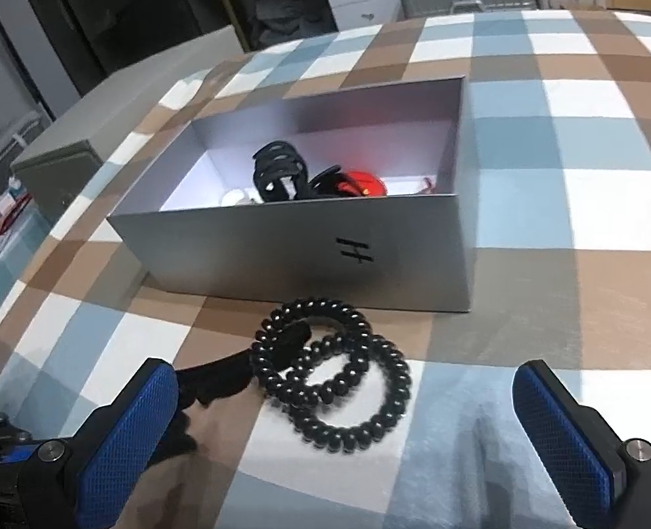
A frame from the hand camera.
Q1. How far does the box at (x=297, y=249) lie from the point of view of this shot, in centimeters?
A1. Somewhere near 16.4 cm.

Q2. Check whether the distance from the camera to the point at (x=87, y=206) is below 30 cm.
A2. no

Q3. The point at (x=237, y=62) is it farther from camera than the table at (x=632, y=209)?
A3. yes

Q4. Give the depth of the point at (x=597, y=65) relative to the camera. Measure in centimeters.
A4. Its depth is about 26.2 cm.

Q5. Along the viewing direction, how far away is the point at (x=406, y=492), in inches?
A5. 4.8 in.

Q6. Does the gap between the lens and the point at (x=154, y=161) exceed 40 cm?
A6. no

